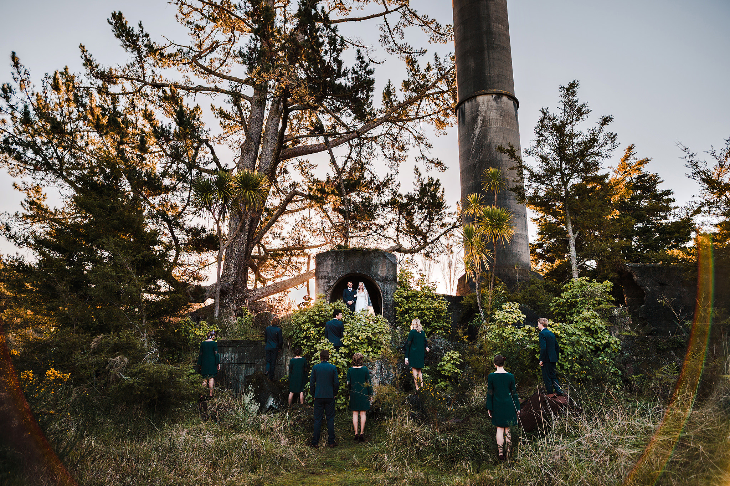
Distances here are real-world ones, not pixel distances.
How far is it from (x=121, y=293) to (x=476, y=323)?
841 centimetres

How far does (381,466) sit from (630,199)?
19963 mm

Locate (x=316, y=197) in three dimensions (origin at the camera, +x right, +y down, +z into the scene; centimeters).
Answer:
(-198, -184, 1652)

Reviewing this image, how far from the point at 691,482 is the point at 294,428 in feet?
18.7

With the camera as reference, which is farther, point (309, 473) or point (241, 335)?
point (241, 335)

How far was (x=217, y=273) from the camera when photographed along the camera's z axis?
12.5 m

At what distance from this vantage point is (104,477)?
4.56 m

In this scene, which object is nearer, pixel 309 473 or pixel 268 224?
pixel 309 473

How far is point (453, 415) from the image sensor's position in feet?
21.4

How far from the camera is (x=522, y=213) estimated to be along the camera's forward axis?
15047 millimetres

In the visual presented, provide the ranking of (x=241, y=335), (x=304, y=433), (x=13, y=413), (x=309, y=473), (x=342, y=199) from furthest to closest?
(x=342, y=199), (x=241, y=335), (x=304, y=433), (x=309, y=473), (x=13, y=413)

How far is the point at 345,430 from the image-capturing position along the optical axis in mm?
7551

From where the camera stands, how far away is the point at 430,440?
6020 millimetres

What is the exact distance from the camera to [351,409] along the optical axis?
7051 mm

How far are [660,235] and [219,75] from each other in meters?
20.4

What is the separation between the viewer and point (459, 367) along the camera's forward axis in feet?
29.2

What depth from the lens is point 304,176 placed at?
18734 mm

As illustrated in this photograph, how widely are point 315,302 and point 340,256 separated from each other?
1989mm

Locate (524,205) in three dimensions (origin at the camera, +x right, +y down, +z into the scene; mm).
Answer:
(5699, -1347, 14469)

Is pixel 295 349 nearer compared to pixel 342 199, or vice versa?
pixel 295 349

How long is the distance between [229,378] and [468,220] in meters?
10.1

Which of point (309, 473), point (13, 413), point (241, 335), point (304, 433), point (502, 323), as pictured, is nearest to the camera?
point (13, 413)

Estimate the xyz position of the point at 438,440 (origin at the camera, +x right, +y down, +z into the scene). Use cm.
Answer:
(108, 287, 591)
